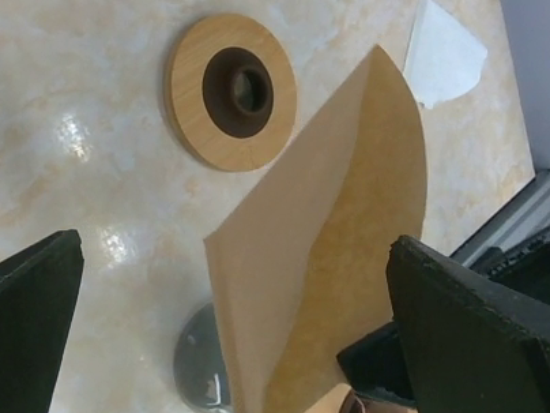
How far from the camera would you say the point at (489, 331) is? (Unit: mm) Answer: 94mm.
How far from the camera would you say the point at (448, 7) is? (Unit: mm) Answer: 607mm.
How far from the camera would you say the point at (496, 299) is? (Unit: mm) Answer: 101mm.
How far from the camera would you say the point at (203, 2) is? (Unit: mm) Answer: 388mm.
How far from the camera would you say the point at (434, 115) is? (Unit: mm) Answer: 594mm.
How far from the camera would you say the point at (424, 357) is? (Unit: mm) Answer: 126mm.
